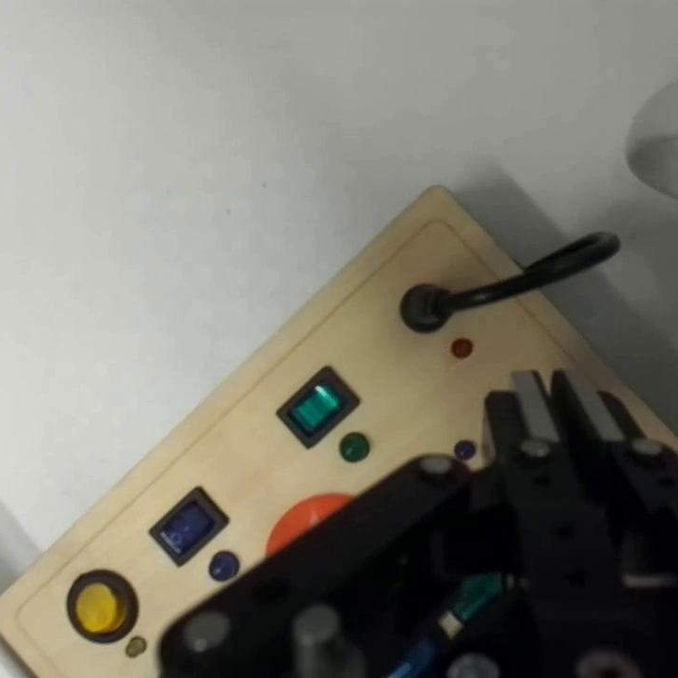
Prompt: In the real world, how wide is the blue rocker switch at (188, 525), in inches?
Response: roughly 0.6 inches

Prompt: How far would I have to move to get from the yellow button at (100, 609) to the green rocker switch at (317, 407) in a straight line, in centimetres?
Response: roughly 9.4 centimetres

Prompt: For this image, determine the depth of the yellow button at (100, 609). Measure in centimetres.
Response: roughly 21.1 centimetres

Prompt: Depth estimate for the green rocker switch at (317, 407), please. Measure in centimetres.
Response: roughly 19.8 centimetres

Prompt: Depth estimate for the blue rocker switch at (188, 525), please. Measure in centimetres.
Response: roughly 20.7 centimetres

